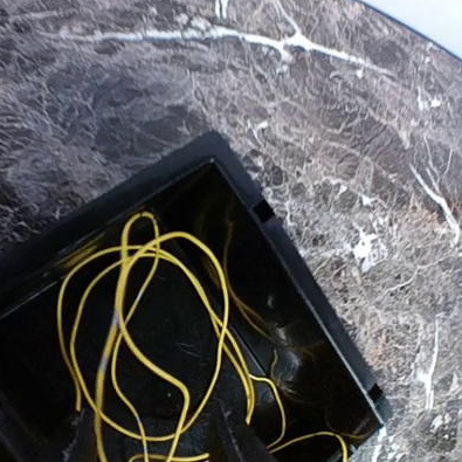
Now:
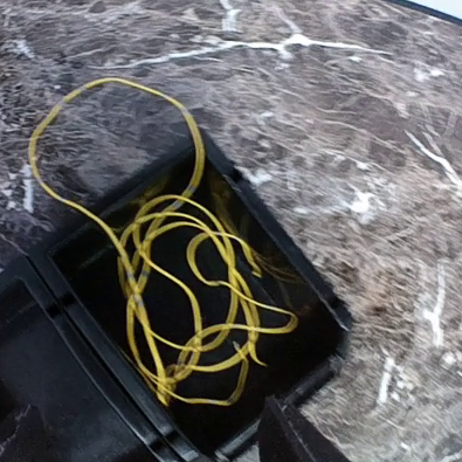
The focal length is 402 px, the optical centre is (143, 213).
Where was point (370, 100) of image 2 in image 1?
[374, 124]
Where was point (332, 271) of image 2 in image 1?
hidden
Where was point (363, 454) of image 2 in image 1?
out of view
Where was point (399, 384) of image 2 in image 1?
[389, 455]
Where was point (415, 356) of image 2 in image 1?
[408, 423]
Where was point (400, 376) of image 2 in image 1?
[391, 446]
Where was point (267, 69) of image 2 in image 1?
[264, 69]
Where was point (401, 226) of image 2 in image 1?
[403, 275]
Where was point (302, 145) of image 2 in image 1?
[303, 169]
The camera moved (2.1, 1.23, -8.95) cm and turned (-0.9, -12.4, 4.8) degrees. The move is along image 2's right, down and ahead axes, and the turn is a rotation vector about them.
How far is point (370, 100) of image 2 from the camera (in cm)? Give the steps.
In image 1: (374, 124)
Lens distortion: too large to triangulate
Estimated depth: about 31.6 cm
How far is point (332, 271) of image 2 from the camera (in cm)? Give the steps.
In image 1: hidden, so can't triangulate
Estimated depth: about 28.1 cm
